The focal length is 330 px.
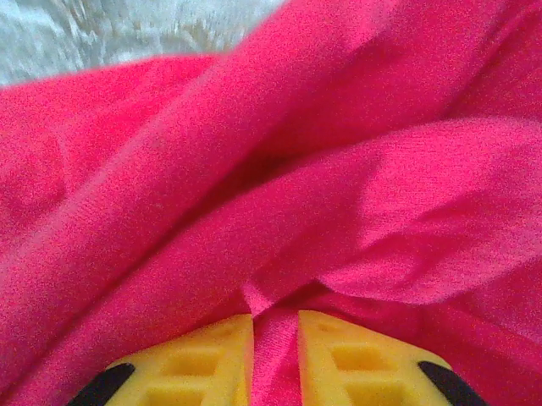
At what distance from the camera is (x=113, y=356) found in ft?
0.245

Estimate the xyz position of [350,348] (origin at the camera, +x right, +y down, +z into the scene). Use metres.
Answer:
(0.017, 0.031, 0.071)

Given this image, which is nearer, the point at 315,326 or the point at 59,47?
the point at 315,326

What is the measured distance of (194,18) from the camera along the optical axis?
17.7 cm

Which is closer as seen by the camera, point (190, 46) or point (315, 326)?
point (315, 326)

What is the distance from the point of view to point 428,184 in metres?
0.084

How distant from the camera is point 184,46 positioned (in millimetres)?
179

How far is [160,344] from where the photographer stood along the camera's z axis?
2.88 inches

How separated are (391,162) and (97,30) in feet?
0.651

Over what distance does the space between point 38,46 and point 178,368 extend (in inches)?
9.22

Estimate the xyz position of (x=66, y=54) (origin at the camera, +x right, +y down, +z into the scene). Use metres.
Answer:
(-0.128, -0.093, 0.203)

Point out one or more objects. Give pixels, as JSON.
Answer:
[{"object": "t-shirt", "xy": [296, 168]}]

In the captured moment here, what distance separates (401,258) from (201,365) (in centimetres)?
5.9

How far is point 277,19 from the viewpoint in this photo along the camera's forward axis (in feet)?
0.266

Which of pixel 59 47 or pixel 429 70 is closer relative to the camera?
pixel 429 70

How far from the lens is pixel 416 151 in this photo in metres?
0.085

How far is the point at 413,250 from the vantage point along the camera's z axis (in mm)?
92

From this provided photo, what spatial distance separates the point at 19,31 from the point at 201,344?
25.1cm
